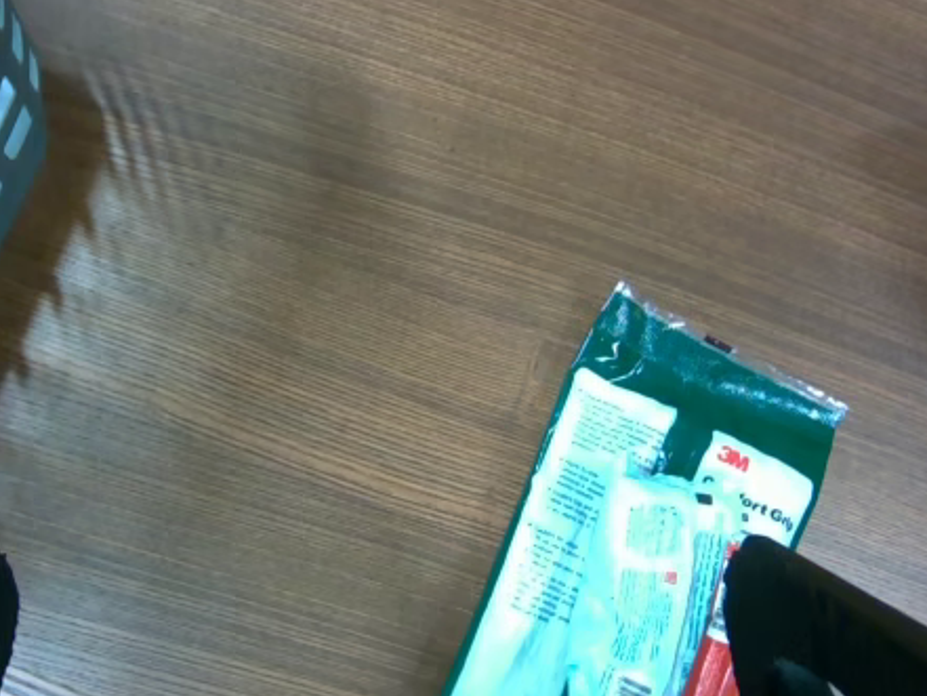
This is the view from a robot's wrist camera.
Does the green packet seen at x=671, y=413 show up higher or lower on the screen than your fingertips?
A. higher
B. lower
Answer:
A
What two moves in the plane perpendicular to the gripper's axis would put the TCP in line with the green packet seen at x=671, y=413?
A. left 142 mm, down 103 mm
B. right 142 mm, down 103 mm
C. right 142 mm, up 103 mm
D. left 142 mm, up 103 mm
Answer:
B
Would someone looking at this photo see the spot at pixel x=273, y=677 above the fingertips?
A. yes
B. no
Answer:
B
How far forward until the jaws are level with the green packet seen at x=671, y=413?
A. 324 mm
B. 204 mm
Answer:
B
